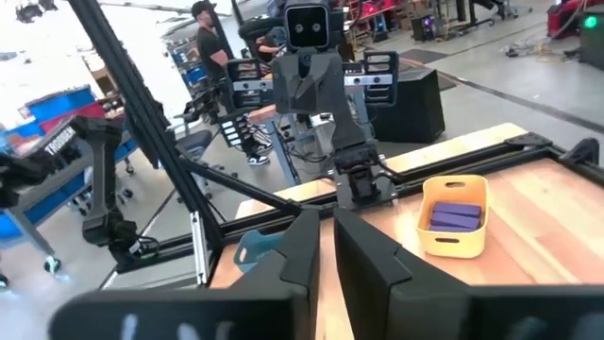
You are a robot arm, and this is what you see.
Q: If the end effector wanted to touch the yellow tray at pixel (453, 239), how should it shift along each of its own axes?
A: 21.1 cm right / 19.8 cm down / 28.2 cm forward
